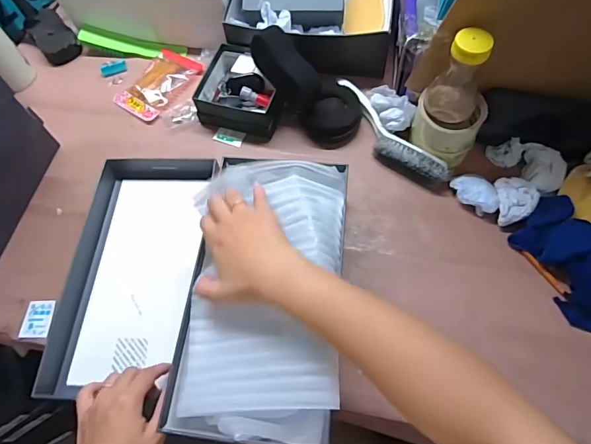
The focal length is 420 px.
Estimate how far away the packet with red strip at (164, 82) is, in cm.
70.0
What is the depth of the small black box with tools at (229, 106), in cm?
64.4
